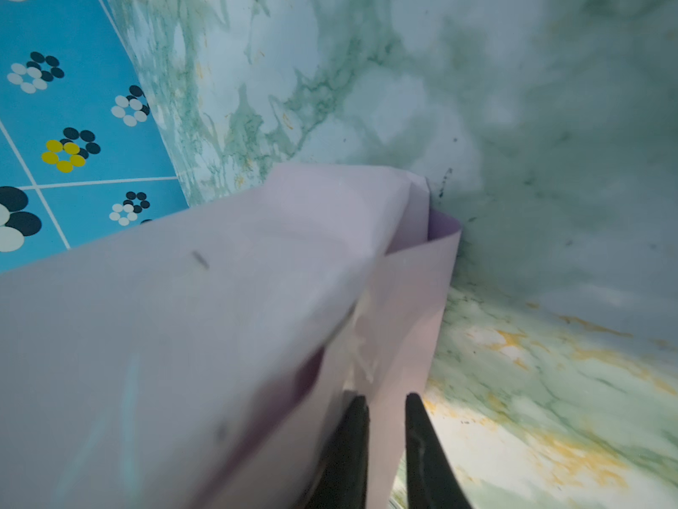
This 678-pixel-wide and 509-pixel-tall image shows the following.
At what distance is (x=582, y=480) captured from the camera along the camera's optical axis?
98 millimetres

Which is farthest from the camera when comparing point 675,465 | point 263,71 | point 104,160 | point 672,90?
point 104,160

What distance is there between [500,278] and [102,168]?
668 mm

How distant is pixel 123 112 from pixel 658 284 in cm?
71.6

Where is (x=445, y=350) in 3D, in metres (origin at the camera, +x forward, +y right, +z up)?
(0.137, 0.054, -0.045)

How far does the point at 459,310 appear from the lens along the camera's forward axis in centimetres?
12.0

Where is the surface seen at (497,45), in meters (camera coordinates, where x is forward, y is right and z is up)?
(0.073, 0.045, 0.056)

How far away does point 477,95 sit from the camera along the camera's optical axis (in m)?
0.082

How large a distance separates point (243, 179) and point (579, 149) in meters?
0.264

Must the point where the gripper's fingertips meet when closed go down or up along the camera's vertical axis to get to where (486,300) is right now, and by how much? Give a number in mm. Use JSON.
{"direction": "up", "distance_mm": 31}

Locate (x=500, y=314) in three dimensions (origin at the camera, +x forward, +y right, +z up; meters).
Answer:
(0.103, 0.064, -0.022)

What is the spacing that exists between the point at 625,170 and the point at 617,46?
0.027m

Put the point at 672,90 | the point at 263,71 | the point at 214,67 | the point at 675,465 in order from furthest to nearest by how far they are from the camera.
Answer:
the point at 214,67, the point at 263,71, the point at 675,465, the point at 672,90

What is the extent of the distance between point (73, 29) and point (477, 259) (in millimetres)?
705

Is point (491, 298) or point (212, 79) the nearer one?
point (491, 298)

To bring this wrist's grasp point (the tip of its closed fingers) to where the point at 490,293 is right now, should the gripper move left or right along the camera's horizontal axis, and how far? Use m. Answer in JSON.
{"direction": "right", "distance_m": 0.044}

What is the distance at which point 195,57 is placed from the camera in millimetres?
264

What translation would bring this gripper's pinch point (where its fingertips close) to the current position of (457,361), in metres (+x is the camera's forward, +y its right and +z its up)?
(0.038, 0.043, -0.001)

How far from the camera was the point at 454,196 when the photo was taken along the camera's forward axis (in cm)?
10.2

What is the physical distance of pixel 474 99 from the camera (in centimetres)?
8.4

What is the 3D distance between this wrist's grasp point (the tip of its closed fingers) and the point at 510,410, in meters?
0.066

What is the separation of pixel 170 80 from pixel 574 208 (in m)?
0.422

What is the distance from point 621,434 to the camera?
0.264ft

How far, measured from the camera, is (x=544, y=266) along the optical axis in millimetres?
83

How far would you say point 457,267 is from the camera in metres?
0.113

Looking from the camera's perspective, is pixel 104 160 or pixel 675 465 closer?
pixel 675 465

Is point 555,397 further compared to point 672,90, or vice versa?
point 555,397
